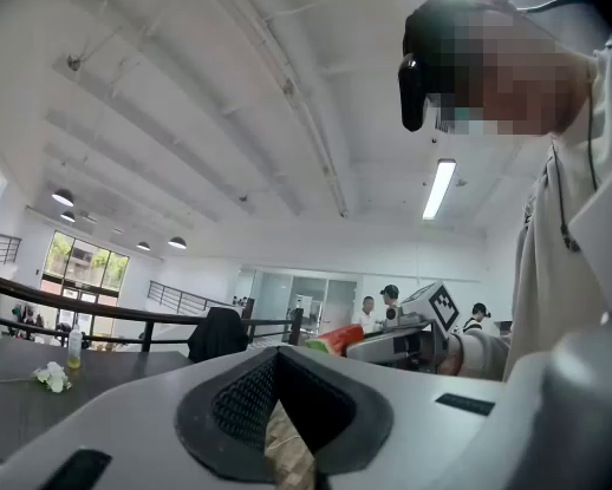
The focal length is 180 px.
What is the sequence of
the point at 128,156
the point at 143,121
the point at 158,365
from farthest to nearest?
the point at 128,156 > the point at 143,121 > the point at 158,365

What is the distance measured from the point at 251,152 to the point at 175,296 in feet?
17.753

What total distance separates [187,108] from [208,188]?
209.6 cm

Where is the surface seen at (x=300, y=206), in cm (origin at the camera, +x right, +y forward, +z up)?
(-11.9, 432.6, 95.2)

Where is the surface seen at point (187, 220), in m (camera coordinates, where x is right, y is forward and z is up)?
(-3.922, 5.155, 0.899)

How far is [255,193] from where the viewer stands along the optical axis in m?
4.050

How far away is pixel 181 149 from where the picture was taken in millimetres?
2817

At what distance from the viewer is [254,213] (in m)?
4.896

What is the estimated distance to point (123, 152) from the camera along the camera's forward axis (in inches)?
100.79

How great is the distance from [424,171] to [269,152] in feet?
8.246

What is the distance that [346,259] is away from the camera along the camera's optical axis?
366.4 cm

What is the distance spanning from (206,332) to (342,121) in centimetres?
277.6

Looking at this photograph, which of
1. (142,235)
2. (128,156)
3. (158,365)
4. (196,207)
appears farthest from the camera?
(142,235)

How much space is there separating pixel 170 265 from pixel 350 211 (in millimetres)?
6637

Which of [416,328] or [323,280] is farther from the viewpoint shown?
[323,280]

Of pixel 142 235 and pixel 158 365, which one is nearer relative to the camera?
pixel 158 365

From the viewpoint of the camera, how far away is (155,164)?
10.038 feet

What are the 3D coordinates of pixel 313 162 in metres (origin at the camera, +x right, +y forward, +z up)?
(0.155, 2.948, 1.411)

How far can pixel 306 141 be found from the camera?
2.283 meters

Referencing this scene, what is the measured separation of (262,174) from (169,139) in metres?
1.986

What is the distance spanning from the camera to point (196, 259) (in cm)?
536.1

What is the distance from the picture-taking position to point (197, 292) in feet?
15.978

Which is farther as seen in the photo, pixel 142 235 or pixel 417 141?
pixel 142 235
